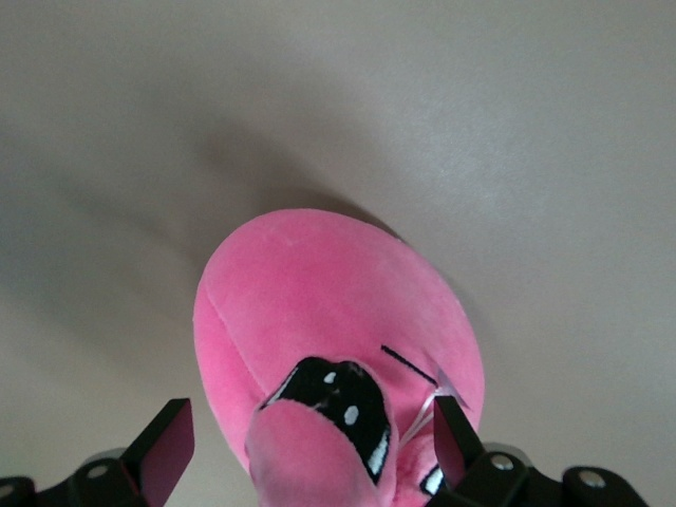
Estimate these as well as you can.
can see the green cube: No
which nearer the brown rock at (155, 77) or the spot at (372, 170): Brown rock not visible
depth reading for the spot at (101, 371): 331 mm
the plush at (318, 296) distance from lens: 175 mm
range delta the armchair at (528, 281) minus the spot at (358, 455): Not in frame
